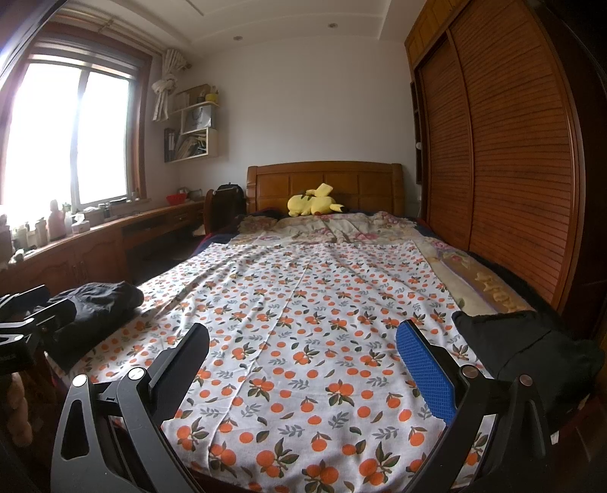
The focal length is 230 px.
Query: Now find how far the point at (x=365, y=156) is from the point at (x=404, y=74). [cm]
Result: 107.3 cm
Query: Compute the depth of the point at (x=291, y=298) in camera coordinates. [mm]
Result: 730 mm
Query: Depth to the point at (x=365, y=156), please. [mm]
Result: 2046 mm
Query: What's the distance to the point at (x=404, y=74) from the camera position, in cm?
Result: 168.2 cm
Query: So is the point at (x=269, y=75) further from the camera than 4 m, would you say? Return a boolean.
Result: False
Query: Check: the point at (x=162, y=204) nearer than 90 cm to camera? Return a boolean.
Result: False
